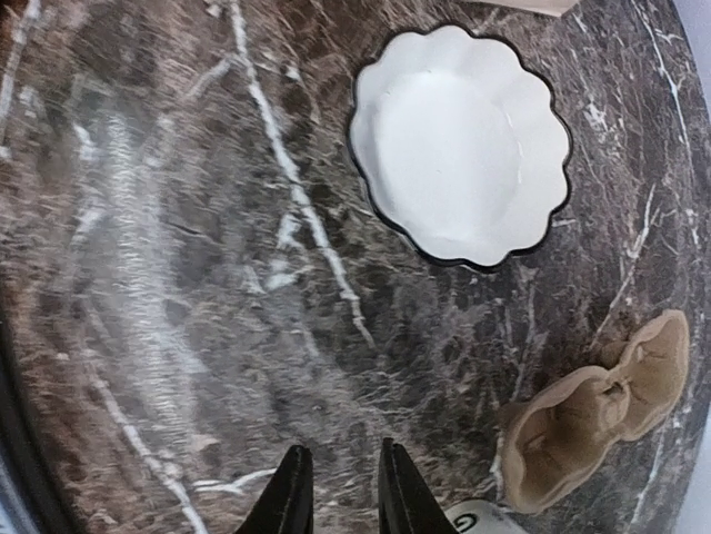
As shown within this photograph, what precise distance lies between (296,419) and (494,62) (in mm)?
253

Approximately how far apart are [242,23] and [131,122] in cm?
9.3

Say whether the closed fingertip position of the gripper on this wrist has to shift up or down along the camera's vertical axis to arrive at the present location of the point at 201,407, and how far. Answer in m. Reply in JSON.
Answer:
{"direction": "down", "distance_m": 0.034}

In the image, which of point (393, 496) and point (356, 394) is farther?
point (356, 394)

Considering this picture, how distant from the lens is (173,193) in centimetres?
20.2

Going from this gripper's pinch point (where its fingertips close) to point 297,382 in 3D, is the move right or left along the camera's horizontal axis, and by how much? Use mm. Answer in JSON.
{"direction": "left", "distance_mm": 30}

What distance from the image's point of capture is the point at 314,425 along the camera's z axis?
0.226 m

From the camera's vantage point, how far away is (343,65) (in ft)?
0.701

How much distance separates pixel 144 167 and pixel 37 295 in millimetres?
111

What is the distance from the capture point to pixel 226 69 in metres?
0.202

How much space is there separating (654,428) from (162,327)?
0.480 metres

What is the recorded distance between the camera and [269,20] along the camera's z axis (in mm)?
203

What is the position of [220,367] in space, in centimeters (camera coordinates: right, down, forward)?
(-7.5, 6.0, 21.4)

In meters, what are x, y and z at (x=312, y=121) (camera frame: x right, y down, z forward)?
(-0.019, -0.086, 0.213)

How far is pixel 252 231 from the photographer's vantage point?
8.35 inches

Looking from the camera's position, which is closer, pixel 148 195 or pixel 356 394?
pixel 148 195

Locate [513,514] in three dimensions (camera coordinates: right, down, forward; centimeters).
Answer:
(14.9, 21.8, 26.5)

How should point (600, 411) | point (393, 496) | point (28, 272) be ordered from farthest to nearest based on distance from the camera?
1. point (600, 411)
2. point (28, 272)
3. point (393, 496)

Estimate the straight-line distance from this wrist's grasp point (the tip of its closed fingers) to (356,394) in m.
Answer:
0.139

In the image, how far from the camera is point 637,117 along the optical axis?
0.855 feet

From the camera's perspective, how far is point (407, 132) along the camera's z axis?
8.47 inches

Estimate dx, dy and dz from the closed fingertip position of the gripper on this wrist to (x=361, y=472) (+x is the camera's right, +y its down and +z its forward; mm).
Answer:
(11, 88, 141)

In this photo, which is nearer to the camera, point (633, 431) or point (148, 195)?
point (148, 195)

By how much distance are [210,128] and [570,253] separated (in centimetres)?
26.3

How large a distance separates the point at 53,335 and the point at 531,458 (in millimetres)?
352

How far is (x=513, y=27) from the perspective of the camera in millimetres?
233

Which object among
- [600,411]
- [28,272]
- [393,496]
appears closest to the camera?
[393,496]
